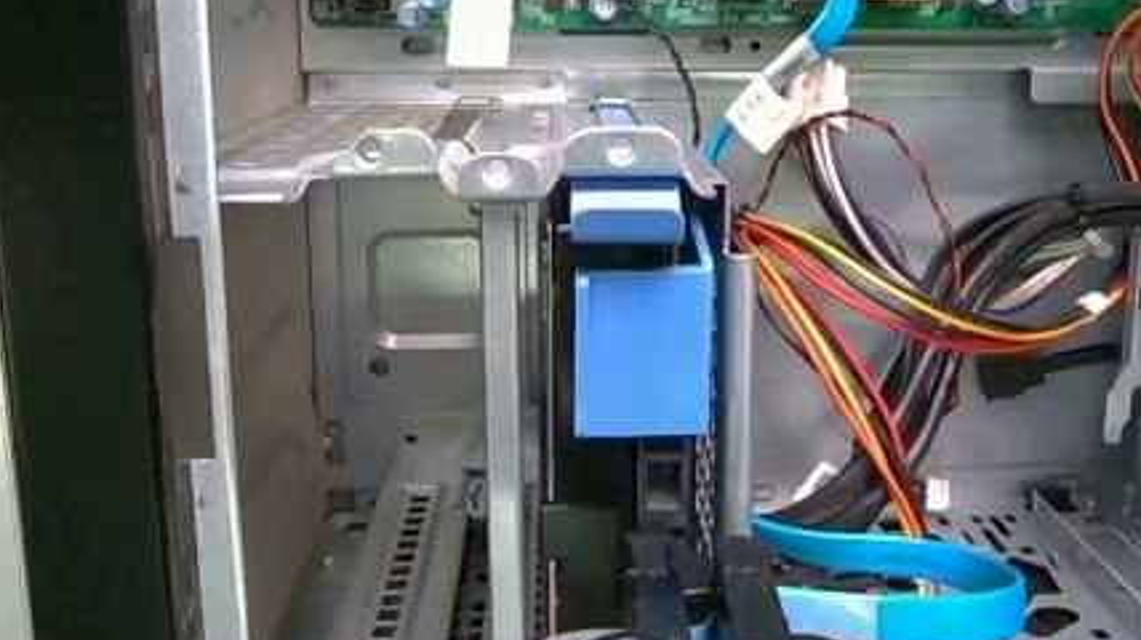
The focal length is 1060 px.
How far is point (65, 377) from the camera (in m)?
0.137
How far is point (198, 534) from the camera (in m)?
0.148
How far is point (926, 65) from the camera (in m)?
0.307
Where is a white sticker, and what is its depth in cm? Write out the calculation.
Location: (481, 12)
Endpoints: (449, 12), (512, 16)
Apparent size = √((512 - 449)² + (16 - 12)²) = 63 px
Physical size ≈ 1.4 cm
Depth = focal length × physical size / apparent size = 1060 × 1.4 / 63 = 23.6 cm
